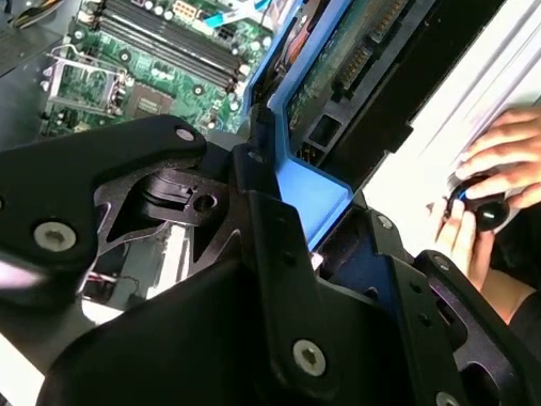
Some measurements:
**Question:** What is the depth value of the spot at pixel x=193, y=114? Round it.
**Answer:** The spot at pixel x=193, y=114 sits about 43 cm away.

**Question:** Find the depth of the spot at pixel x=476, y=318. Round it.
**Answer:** Roughly 11 cm.

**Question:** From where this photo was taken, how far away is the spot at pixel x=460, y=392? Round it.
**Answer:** 8 cm from the camera.

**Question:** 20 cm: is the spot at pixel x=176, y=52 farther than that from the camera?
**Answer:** yes

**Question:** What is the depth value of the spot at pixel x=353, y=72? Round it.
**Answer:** Its depth is about 12 cm.

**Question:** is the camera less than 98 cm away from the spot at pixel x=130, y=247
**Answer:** yes

